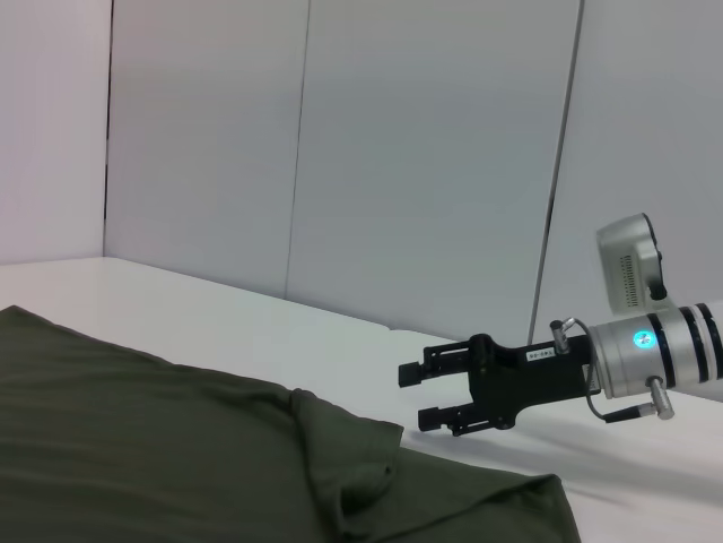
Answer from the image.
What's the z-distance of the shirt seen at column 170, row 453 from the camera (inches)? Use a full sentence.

The camera is separated from the shirt seen at column 170, row 453 by 19.8 in.

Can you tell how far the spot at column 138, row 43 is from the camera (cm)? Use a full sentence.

The estimated depth of the spot at column 138, row 43 from the camera is 111.6 cm.

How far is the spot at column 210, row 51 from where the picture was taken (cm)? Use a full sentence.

The spot at column 210, row 51 sits 105.2 cm from the camera.

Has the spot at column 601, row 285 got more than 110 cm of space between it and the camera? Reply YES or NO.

NO

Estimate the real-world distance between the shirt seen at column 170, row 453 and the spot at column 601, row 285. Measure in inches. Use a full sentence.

The distance of the shirt seen at column 170, row 453 from the spot at column 601, row 285 is about 21.2 in.

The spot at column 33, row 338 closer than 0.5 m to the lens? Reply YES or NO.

NO

